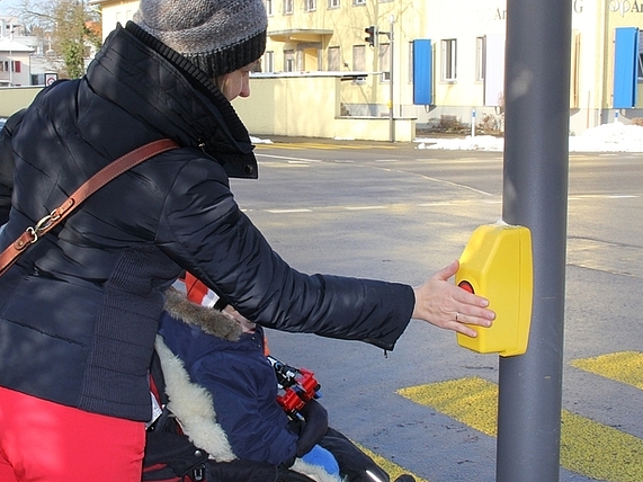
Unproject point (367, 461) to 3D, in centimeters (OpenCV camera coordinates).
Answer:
(13, 64, 297)

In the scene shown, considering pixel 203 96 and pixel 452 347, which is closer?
pixel 203 96

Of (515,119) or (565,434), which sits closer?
(515,119)

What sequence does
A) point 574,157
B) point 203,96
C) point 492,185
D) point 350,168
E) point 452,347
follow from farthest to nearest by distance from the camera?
point 574,157 → point 350,168 → point 492,185 → point 452,347 → point 203,96

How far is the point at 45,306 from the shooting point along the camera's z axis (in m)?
2.00

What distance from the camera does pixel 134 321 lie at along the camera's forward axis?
6.61ft

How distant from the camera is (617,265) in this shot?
8.76m

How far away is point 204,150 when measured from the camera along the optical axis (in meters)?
2.07

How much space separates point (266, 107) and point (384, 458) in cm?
3475

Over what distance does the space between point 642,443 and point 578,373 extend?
108 cm

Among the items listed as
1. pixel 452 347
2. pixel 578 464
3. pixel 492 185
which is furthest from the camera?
pixel 492 185

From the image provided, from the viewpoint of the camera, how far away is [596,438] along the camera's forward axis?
456 centimetres

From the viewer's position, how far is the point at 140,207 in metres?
1.95

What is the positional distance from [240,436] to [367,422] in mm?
2350

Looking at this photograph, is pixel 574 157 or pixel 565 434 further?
pixel 574 157

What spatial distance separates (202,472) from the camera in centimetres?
251

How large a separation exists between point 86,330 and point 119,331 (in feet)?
0.21

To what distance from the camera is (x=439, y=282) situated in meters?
2.19

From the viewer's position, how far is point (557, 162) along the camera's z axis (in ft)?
7.20

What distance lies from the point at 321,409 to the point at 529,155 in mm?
1035

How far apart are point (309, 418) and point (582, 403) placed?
266 centimetres

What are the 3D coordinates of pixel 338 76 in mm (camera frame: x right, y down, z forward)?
(575, -5617, 35202)

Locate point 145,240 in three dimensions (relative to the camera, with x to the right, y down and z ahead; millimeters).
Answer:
(-338, -1, 1986)
